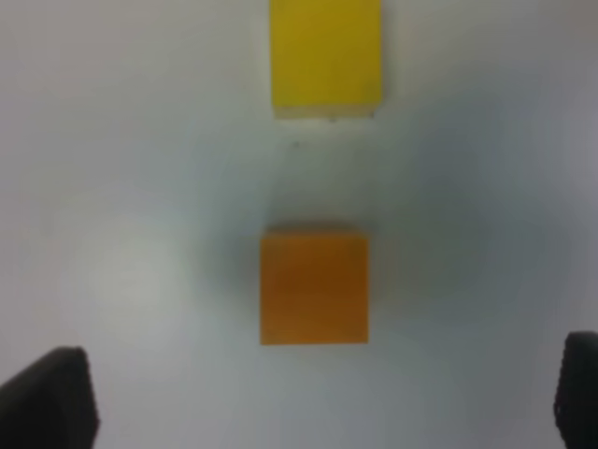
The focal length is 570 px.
### Estimate the orange cube at (314, 271)'s real width, not how big it looks in the image. [cm] Roughly is fine.
The orange cube at (314, 271) is approximately 4 centimeters in width.

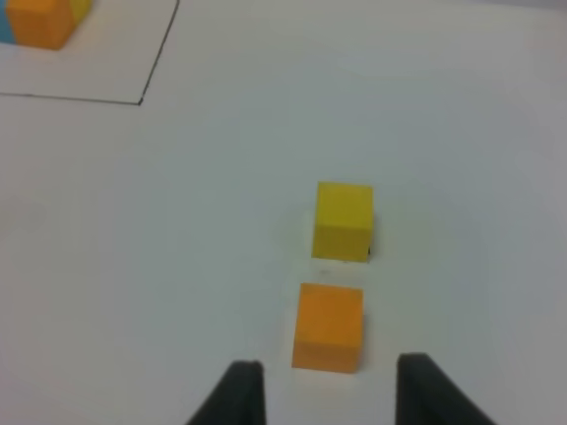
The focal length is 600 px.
### Estimate the yellow cube at (344, 223)'s real width, not how big it looks in the image. [cm] Roughly is fine.
The yellow cube at (344, 223) is approximately 4 centimeters in width.

